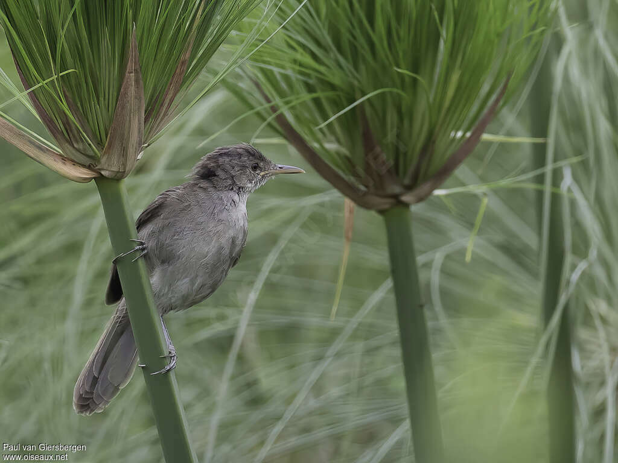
The width of the bird at (178,260) is 0.062 m.
The estimated length of the bird at (178,260) is 0.194 m.
